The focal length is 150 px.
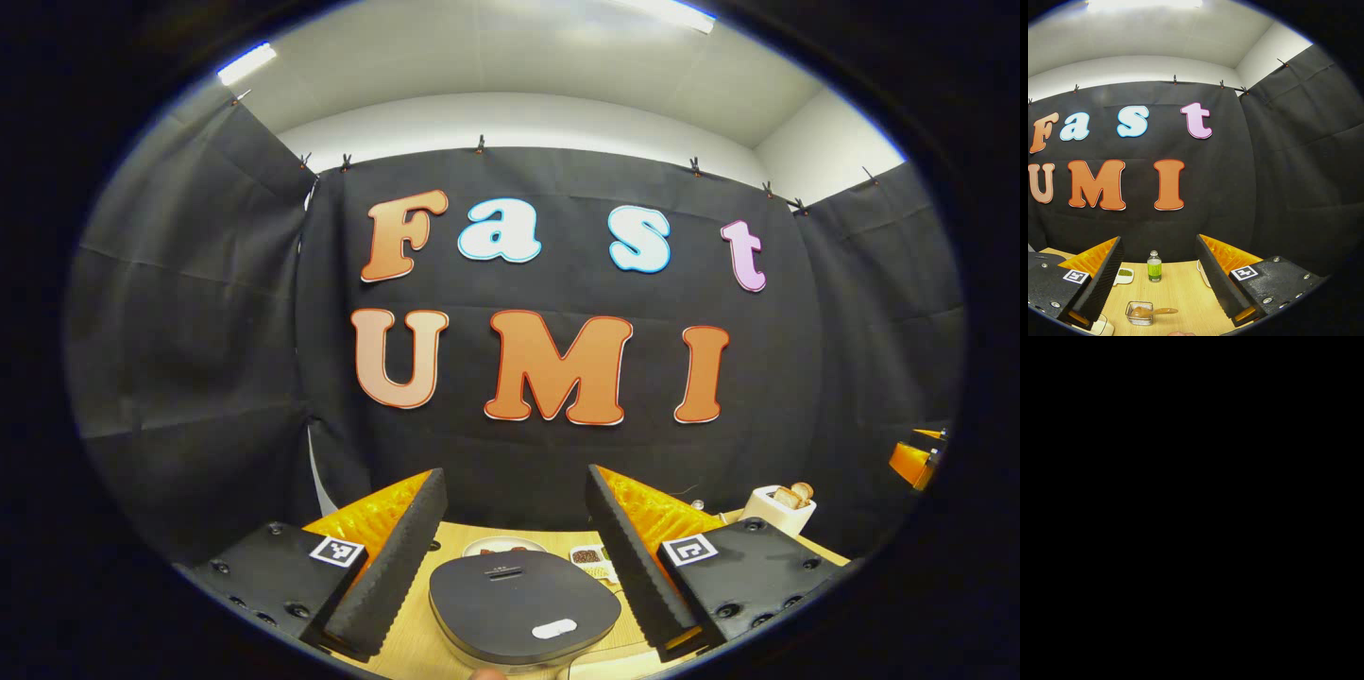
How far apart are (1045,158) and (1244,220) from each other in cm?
138.6

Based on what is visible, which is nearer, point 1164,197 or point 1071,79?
point 1164,197

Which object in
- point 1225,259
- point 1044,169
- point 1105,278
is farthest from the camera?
point 1044,169

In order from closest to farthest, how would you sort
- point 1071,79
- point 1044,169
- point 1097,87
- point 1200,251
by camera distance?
point 1200,251 → point 1044,169 → point 1097,87 → point 1071,79

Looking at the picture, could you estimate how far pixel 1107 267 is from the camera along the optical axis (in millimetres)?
74

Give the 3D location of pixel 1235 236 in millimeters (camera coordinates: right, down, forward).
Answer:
(281, 485, 853)

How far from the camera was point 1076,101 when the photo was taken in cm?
70.2

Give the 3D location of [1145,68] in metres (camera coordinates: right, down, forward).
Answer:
(-0.487, -1.359, 1.323)

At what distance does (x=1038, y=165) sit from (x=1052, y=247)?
697 mm

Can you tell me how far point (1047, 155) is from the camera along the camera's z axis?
23.55 inches

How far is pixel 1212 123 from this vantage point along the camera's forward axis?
92.6 cm

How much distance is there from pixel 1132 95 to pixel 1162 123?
319 millimetres

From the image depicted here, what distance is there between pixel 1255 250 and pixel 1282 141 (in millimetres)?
768

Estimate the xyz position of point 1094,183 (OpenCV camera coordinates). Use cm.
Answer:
(-54.8, 10.1, 67.1)

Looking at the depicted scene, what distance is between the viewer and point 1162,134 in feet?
2.677

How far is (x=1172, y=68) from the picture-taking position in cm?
144.1

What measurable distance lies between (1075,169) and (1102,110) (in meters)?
0.462

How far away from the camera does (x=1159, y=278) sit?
0.479 meters

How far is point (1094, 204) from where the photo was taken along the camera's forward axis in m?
0.658

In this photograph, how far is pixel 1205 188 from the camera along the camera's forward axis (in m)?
0.842

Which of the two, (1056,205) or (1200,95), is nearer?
(1056,205)

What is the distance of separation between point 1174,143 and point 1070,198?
72.2cm

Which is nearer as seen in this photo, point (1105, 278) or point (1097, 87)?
point (1105, 278)
